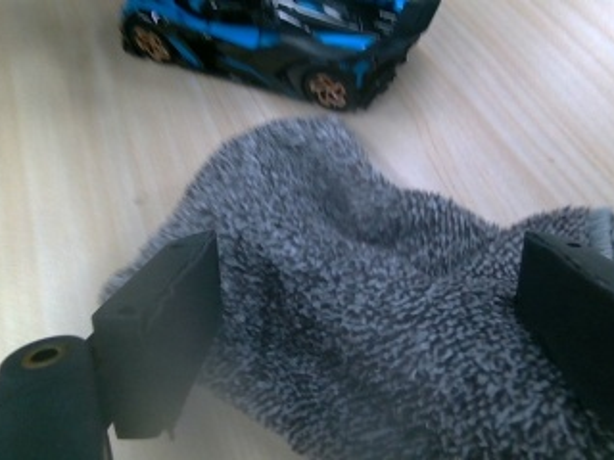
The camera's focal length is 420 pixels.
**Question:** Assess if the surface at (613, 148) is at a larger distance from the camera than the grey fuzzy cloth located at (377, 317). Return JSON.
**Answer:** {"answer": true}

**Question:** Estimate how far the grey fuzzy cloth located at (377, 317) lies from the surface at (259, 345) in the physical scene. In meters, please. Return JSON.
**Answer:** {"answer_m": 0.028}

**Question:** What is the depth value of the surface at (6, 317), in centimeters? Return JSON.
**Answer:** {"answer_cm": 15.0}

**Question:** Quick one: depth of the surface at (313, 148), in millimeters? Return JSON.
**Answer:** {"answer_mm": 122}

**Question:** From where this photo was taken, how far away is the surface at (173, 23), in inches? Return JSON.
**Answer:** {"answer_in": 7.2}

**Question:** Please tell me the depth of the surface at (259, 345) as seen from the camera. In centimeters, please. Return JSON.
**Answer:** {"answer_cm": 9.7}

